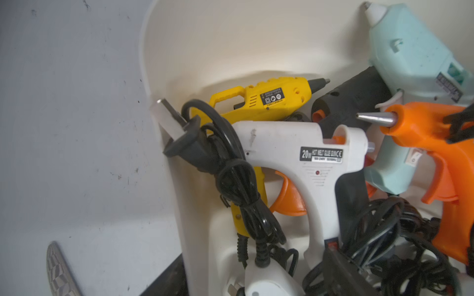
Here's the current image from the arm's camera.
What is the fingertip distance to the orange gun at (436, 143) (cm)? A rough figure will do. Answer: 12
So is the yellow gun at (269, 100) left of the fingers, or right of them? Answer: right
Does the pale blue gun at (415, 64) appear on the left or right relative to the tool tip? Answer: right
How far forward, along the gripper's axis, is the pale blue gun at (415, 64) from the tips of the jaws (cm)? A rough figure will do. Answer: 6
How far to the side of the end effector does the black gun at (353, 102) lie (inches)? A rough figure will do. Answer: 3 to the right
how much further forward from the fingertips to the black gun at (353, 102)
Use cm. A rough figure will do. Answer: 6
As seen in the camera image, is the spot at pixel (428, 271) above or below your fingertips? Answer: below
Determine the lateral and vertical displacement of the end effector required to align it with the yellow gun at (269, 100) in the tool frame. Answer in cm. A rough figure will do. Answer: 2 to the right, then 7 up
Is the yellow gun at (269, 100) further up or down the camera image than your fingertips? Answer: up
